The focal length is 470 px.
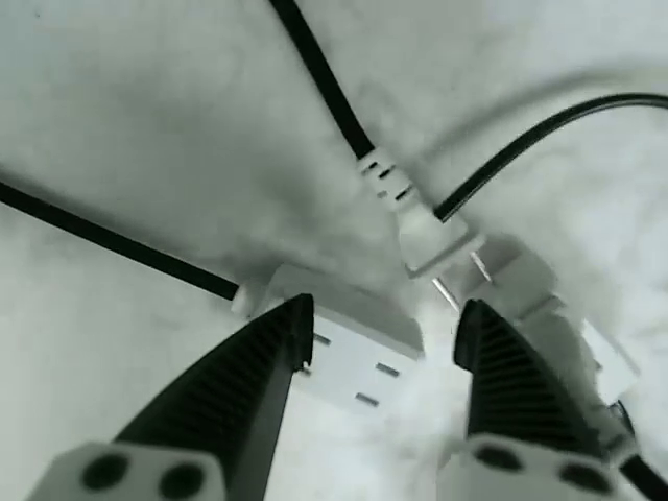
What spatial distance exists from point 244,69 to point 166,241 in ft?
0.175

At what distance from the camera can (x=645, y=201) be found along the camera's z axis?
0.443ft

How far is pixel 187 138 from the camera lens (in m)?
0.125

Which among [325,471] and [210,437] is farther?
[325,471]

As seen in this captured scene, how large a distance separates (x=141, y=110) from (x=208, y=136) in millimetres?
18

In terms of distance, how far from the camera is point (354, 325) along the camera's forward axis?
0.138 metres

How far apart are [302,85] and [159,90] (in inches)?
1.44

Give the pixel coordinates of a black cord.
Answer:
[325,78]

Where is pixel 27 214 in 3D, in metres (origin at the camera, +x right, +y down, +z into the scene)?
(-0.089, -0.010, 0.133)

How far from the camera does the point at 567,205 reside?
0.442ft

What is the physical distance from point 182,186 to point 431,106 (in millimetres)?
71

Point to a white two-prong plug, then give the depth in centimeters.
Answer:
(433, 243), 13.2 centimeters

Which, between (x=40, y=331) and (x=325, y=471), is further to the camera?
(x=325, y=471)

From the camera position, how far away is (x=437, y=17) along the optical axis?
117 millimetres

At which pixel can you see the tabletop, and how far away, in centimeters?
(126, 104), 12.2 centimeters

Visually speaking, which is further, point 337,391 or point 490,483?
point 337,391

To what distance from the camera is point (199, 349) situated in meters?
0.150

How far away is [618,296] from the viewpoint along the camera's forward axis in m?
0.146

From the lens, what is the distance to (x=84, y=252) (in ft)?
0.449

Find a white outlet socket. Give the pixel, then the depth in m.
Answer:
(360, 360), 0.143 m

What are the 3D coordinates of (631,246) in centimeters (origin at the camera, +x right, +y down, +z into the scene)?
(8.6, -0.1, 14.0)
